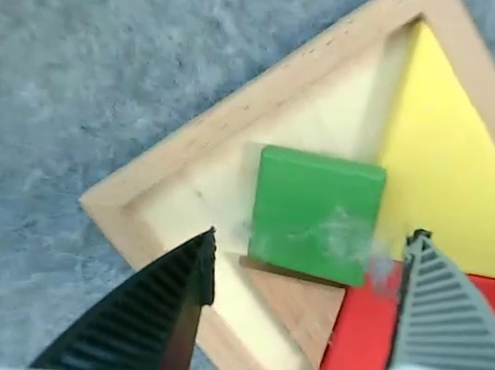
Width-wise, the green square comes in at 1.4 inches.
